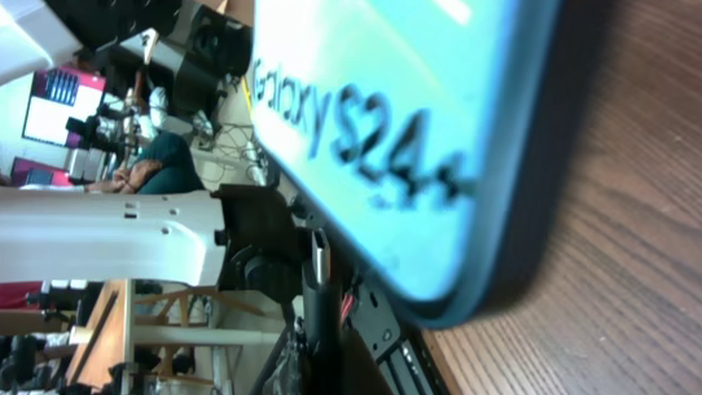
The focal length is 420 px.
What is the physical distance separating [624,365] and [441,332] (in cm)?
13.4

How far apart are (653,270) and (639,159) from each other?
0.067m

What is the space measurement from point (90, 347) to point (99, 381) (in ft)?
1.322

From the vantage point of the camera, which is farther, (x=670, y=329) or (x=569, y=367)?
(x=569, y=367)

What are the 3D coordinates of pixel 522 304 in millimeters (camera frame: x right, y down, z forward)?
(120, 76, 300)

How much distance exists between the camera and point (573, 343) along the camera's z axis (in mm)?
268

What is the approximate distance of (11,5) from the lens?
16.8cm

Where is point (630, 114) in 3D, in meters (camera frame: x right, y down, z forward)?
(0.178, -0.053, 0.273)

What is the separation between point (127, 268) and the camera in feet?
1.006

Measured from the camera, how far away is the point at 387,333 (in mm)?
372

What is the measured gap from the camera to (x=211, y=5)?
2.713 feet

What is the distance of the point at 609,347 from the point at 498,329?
0.241ft

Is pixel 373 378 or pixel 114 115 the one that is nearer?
pixel 373 378

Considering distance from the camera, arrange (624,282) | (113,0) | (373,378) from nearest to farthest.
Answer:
(373,378) → (113,0) → (624,282)

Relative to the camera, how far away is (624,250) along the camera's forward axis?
0.846 feet

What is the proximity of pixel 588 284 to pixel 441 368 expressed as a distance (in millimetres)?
133

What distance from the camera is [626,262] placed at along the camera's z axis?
0.256 meters

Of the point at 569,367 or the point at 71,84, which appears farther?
the point at 71,84

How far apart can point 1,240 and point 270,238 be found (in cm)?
17.6

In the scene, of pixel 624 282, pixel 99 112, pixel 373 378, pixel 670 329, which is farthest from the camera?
pixel 99 112

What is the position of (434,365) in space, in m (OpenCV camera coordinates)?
(0.068, 0.137, 0.345)

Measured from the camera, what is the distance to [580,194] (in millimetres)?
286

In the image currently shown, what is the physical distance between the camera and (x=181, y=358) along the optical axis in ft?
11.011
